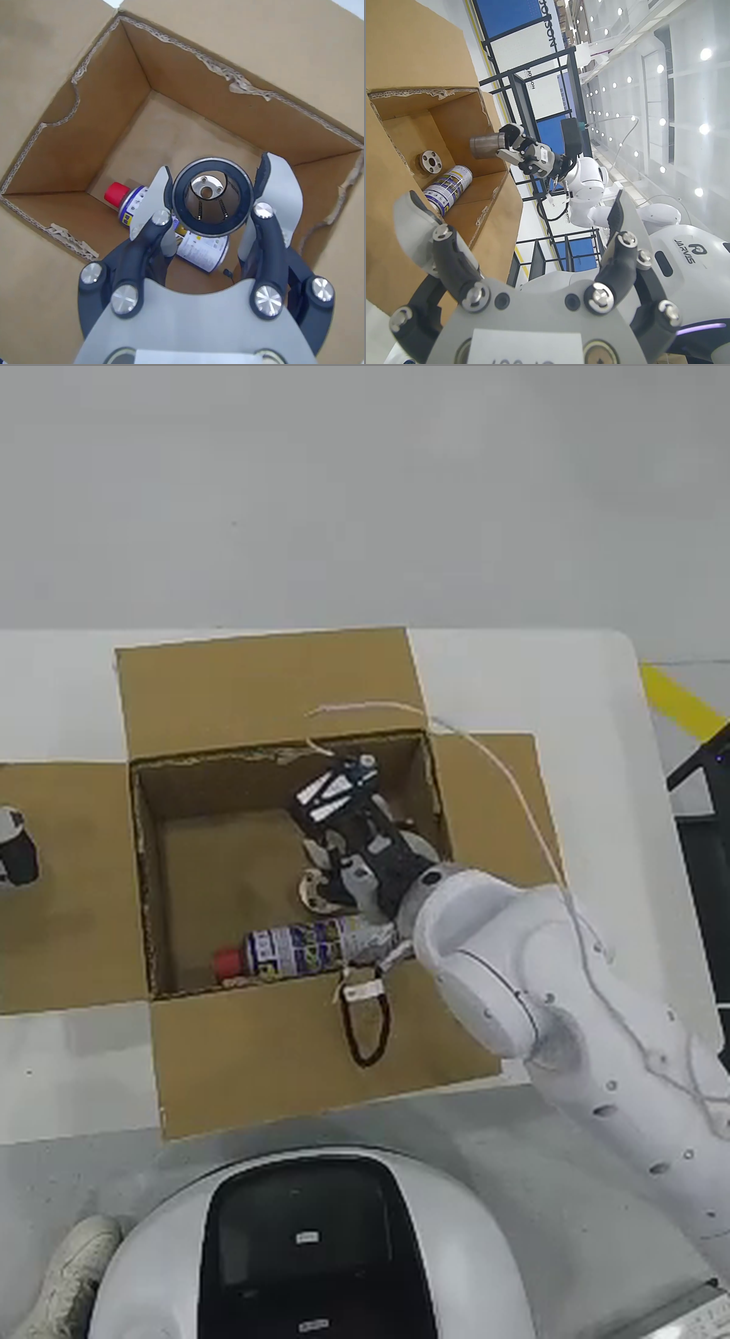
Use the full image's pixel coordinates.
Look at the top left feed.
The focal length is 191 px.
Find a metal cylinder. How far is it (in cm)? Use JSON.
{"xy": [232, 220], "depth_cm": 10.8}
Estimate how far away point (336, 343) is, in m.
0.17
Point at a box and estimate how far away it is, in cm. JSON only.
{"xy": [212, 97], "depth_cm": 25.5}
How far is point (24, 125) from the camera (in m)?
0.17
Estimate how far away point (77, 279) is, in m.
0.16
